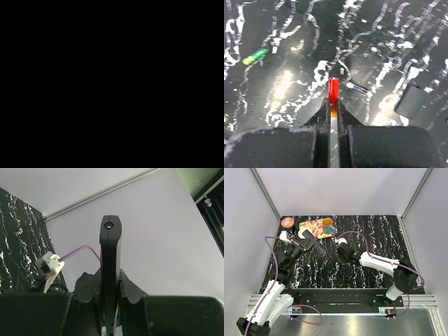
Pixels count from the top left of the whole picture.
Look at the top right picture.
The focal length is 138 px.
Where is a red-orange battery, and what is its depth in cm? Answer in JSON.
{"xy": [333, 91], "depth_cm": 13.9}
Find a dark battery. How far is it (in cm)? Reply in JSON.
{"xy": [358, 87], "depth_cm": 23.5}
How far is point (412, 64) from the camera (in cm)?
23.3
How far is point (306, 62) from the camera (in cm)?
23.6
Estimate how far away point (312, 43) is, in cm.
23.0
